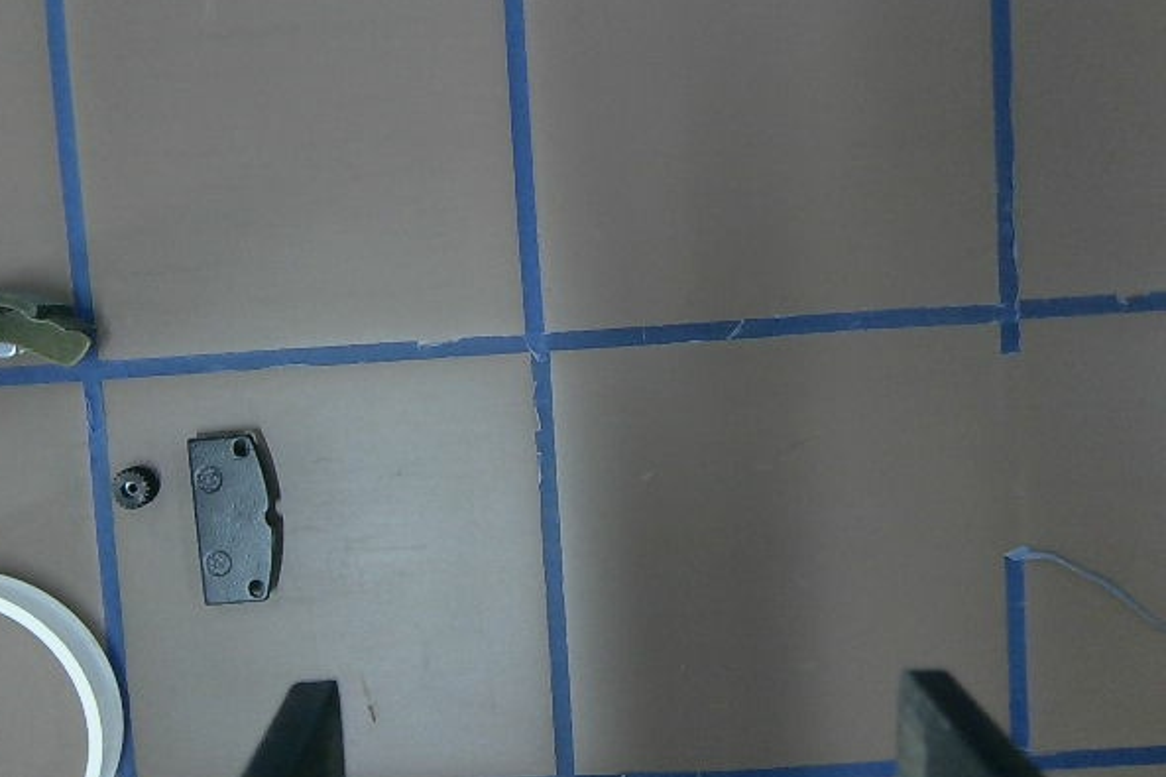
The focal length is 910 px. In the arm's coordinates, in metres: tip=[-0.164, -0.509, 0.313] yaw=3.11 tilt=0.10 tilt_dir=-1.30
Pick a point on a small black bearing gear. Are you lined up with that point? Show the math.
Small black bearing gear: pixel (136, 484)
Spot straight below the gripper: (589, 467)
Gap right in the image ≈ -0.239 m
Gap up in the image ≈ -0.005 m
Image right, in the arm's axes = (cos(yaw), sin(yaw)) = (cos(3.11), sin(3.11)) = (-1.000, 0.032)
Image up, in the arm's axes = (-sin(yaw), cos(yaw)) = (-0.032, -1.000)
Move = gap right · image right + gap up · image up = -0.239 · (-1.000, 0.032) + (-0.005) · (-0.032, -1.000) = (0.239, -0.003) m
New position = tip + move = (-0.164, -0.509) + (0.239, -0.003) = (0.075, -0.512) m
Distance to move = √(0.239² + (-0.003)²) = 0.239 m
Lined up (within 0.02 m)? 0.239 ≥ 0.02, so no
